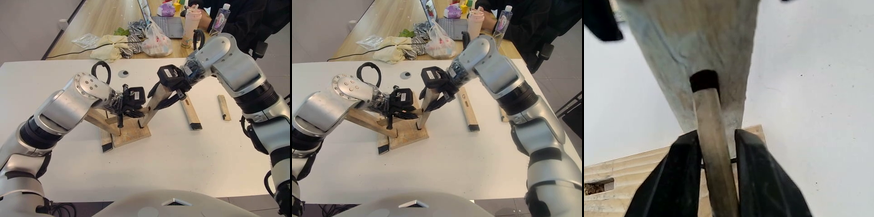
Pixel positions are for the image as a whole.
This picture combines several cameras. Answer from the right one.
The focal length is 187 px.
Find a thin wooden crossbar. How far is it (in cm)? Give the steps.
Location: (715, 164)
Edges: (705, 172), (731, 168)
Size in the image = sqrt((731 - 705)^2 + (172 - 168)^2) = 26 px
True size: about 1.1 cm
Depth = focal length * true size / size in the image = 187 * 1.1 / 26 = 7.9 cm
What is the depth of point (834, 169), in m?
0.188
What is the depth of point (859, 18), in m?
0.209
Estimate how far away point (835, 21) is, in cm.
21.3
